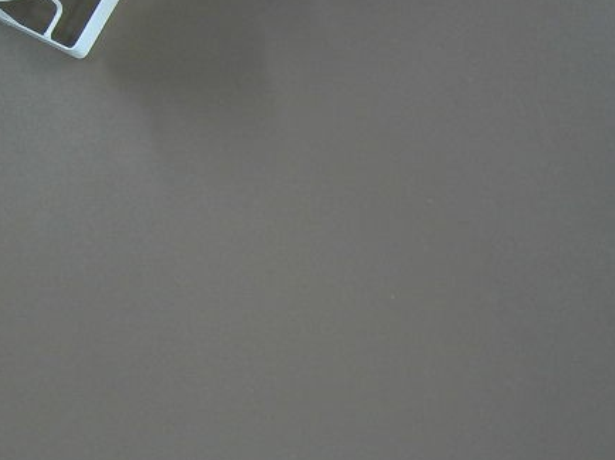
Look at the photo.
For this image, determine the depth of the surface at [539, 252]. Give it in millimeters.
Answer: 389
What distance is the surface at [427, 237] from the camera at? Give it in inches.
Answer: 16.0
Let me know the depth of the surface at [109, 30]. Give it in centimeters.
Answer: 48.1
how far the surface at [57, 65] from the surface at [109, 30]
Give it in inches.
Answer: 1.8
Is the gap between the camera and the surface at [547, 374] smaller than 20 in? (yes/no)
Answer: yes
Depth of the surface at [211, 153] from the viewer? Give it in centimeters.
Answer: 44.6
